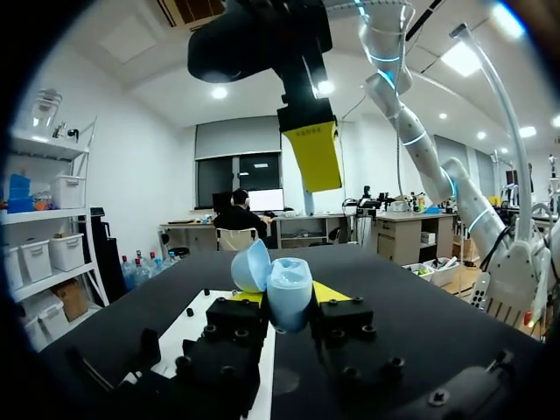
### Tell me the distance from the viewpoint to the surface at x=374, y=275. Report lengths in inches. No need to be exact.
Looking through the camera, the surface at x=374, y=275 is about 15 in away.

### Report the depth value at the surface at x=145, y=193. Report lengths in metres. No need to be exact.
The camera is separated from the surface at x=145, y=193 by 1.95 m.

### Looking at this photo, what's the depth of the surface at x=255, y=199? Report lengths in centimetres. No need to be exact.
From the lens, the surface at x=255, y=199 is about 254 cm away.

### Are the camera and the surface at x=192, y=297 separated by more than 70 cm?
no

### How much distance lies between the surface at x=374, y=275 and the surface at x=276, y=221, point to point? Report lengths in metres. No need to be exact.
The straight-line distance between the surface at x=374, y=275 and the surface at x=276, y=221 is 2.04 m.

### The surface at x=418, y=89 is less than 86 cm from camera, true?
no

